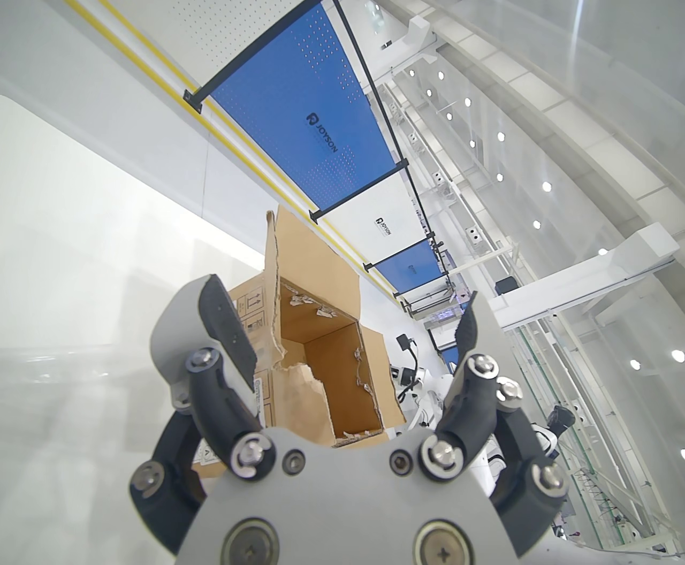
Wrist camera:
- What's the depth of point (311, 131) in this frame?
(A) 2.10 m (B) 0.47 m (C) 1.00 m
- A
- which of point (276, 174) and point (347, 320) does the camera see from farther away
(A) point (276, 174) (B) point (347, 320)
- A
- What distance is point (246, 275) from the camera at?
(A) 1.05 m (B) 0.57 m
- B
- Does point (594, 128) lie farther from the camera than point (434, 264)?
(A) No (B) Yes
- B
